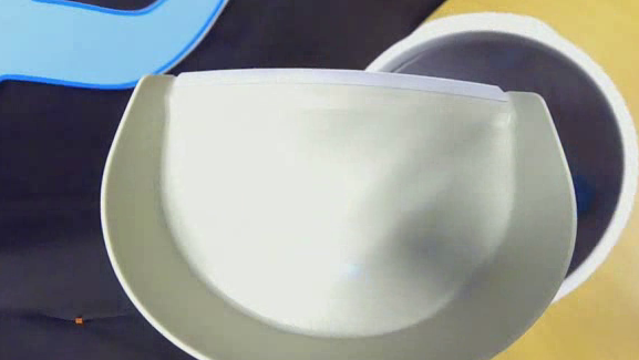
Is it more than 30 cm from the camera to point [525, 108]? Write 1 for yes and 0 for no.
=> 0
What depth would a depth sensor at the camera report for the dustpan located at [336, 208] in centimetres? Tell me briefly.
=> The depth is 15.1 cm.
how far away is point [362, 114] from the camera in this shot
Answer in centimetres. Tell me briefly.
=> Depth: 15.5 cm.
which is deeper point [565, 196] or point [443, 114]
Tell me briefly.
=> Point [443, 114] is further away.
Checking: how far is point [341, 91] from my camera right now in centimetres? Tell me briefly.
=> 15.5 cm or so.
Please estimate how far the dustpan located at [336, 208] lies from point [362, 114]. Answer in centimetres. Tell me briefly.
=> 4.9 cm or so.
